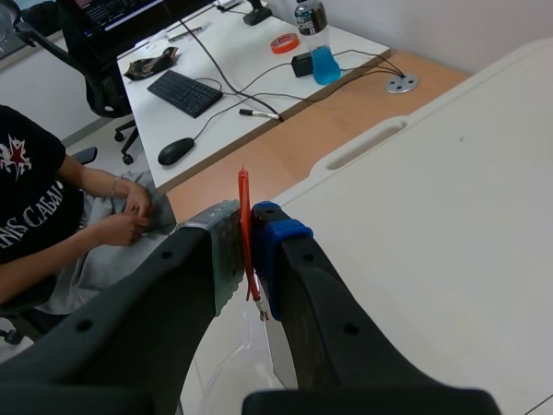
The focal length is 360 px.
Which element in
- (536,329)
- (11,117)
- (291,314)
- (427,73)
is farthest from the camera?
(11,117)

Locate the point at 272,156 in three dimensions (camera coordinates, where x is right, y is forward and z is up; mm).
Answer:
(-9, 812, 115)

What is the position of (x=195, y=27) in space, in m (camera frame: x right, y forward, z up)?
(-0.357, 1.595, 0.799)

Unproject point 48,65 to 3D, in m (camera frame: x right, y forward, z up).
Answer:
(-1.679, 2.655, 1.042)

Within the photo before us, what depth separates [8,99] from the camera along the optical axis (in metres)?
2.66

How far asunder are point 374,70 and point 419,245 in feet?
2.33

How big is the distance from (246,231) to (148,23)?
1.24 metres

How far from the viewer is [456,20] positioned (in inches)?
27.36

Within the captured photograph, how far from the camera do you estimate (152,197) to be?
1.11 metres

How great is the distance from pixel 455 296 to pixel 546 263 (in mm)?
68

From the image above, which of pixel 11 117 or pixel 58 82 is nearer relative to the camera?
pixel 11 117

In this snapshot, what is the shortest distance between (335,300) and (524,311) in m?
0.23

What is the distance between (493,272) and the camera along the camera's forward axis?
0.867ft

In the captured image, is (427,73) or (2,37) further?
(2,37)

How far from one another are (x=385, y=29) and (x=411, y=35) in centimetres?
9.7

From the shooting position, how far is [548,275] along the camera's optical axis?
24.9 cm

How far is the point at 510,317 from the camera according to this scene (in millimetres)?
241

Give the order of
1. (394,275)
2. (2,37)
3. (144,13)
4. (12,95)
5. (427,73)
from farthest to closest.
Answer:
(12,95), (2,37), (144,13), (427,73), (394,275)

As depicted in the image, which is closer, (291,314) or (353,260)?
(291,314)

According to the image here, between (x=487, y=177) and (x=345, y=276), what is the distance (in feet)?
0.51

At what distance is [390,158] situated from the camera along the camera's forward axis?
0.38 meters

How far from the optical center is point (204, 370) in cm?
29.5

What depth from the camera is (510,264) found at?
0.865ft
